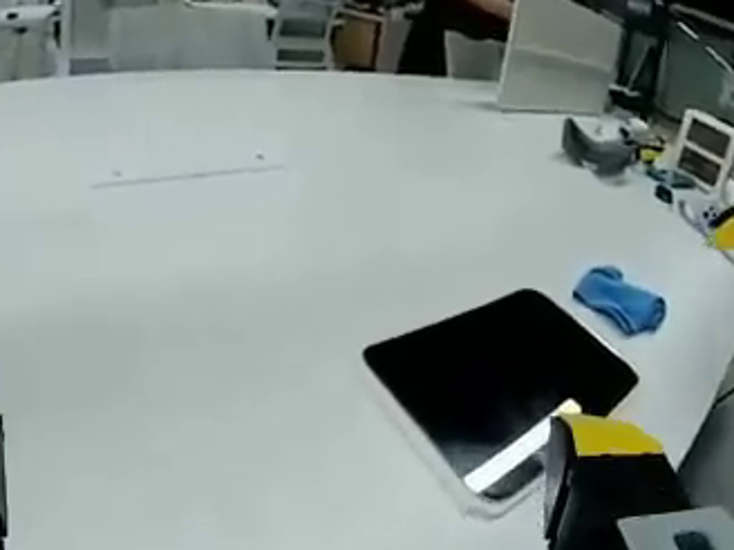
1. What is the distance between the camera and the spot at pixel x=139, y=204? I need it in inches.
19.8 inches or so.
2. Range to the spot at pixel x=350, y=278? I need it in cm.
I'd say 46.4 centimeters.
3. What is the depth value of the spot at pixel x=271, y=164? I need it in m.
Maybe 0.664 meters.
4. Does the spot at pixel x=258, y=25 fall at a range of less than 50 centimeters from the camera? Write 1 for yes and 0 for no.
0
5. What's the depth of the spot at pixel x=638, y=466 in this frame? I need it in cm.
It's 8.5 centimeters away.
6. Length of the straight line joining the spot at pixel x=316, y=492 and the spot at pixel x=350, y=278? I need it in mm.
It's about 236 millimeters.
